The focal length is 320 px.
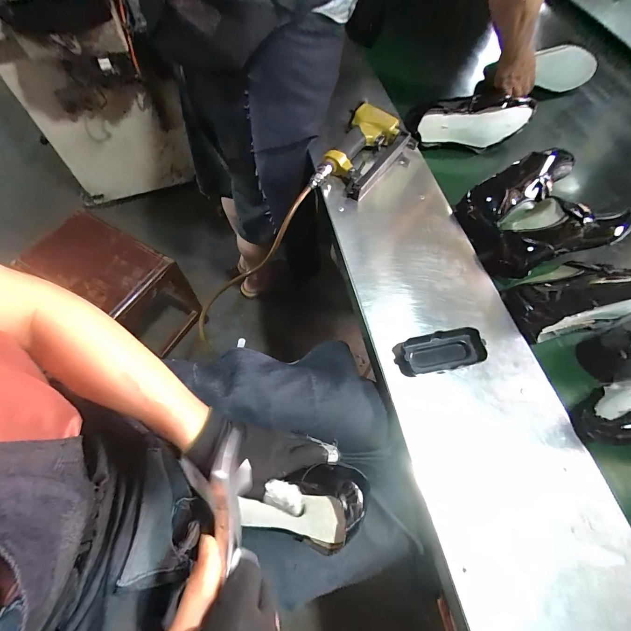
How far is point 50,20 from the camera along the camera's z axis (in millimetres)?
797

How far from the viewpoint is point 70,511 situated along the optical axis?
251 mm

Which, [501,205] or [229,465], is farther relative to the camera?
[501,205]

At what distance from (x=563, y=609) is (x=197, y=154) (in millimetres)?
1081

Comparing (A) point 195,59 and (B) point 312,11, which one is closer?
(B) point 312,11

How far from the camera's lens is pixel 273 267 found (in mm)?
1118

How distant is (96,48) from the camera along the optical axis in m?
0.835

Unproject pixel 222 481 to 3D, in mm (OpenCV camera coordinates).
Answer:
(-69, 123, 237)

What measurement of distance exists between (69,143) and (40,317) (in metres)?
1.310

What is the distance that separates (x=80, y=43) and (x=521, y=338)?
1218 mm

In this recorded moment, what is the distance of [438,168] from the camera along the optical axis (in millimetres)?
762

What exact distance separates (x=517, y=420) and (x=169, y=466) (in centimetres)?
46.1

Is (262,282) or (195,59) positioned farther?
(262,282)

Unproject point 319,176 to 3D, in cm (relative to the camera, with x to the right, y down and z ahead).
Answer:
(0.6, -24.6, 56.4)

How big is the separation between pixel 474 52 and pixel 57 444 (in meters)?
1.402

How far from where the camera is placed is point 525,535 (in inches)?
14.68

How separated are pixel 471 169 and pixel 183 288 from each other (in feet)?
2.841

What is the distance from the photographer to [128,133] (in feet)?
4.077

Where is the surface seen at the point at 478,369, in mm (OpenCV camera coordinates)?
(228, 75, 447)

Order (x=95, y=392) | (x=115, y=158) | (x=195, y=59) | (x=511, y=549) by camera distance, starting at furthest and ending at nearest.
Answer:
(x=115, y=158) > (x=195, y=59) > (x=511, y=549) > (x=95, y=392)

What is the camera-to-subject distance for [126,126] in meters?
1.221

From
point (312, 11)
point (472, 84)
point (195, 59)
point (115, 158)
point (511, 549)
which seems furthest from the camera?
point (115, 158)

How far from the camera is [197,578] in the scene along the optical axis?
8.31 inches
